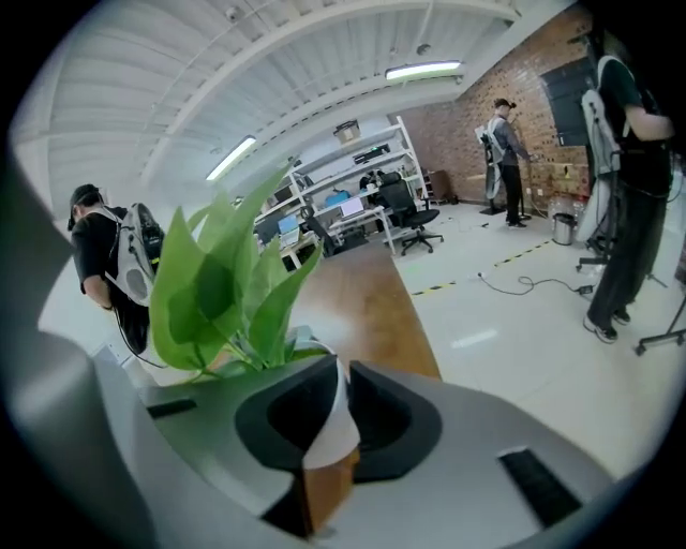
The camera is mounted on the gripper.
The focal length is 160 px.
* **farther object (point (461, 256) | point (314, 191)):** point (314, 191)
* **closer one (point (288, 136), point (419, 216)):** point (419, 216)
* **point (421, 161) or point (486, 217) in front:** point (486, 217)
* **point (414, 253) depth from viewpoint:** 219 cm
